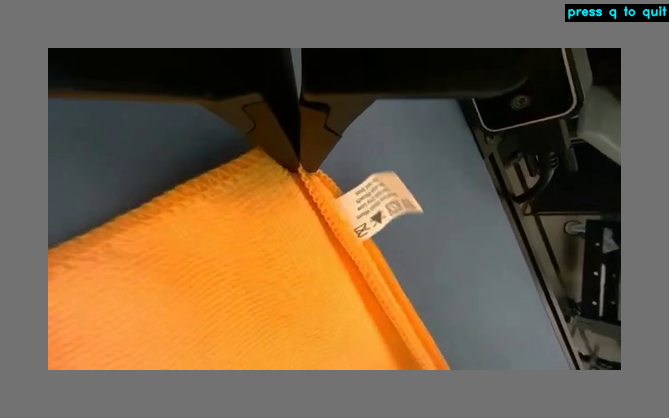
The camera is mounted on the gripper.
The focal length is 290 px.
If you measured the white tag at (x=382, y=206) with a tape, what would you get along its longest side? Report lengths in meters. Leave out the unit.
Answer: 0.03
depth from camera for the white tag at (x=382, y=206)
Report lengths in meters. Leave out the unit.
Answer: 0.12
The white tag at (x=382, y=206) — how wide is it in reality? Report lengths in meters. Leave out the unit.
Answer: 0.02
